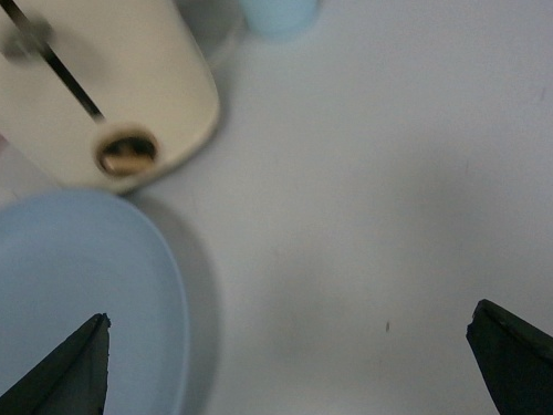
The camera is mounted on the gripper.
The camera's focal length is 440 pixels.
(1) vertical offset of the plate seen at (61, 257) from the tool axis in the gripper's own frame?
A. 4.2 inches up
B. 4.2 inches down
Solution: B
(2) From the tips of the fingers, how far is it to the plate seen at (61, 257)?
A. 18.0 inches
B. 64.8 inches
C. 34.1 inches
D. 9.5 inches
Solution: D
